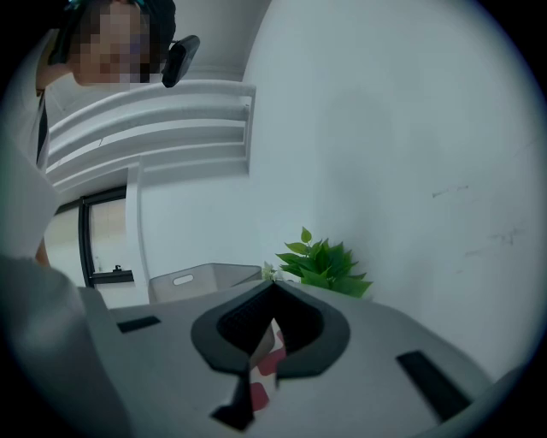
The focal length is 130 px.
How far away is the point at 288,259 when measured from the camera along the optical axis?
34.1cm

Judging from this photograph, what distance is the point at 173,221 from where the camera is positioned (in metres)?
0.783

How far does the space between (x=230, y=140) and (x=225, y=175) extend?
1.256ft

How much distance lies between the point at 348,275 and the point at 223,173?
1072 mm

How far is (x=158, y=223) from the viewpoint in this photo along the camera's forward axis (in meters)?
0.736

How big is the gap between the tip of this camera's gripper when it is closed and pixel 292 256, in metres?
0.242

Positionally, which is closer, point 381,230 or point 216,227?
point 381,230

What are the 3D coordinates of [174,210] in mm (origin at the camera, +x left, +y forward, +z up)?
(720, 802, 34)

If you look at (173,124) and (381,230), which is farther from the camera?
(173,124)

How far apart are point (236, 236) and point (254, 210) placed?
250 millimetres

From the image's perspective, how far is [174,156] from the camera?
0.865m

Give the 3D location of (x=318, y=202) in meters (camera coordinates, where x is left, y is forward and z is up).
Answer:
(-0.137, 0.390, 0.042)

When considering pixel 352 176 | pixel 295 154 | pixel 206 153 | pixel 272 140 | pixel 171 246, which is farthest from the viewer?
pixel 206 153

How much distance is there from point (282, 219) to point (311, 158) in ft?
1.054

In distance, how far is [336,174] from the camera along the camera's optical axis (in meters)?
0.314

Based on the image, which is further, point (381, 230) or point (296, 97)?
point (296, 97)

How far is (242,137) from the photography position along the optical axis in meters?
1.126

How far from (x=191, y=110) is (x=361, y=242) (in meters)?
1.194

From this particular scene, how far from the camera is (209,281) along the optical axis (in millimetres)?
471

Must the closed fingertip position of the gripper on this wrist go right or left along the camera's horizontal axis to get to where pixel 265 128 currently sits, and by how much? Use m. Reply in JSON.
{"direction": "left", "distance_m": 0.045}

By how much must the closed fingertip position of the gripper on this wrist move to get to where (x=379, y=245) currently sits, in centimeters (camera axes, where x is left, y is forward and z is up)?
(-23.2, 12.5, -1.1)

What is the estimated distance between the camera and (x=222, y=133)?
3.323 ft

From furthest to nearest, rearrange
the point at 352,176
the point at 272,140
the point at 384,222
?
the point at 272,140 > the point at 352,176 > the point at 384,222

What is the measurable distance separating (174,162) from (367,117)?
1.221m

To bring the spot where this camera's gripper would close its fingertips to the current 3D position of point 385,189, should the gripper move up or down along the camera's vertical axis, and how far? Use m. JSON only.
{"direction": "up", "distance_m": 0.105}

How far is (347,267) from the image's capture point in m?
0.273

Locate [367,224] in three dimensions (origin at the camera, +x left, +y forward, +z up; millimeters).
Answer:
(-208, 255, -20)
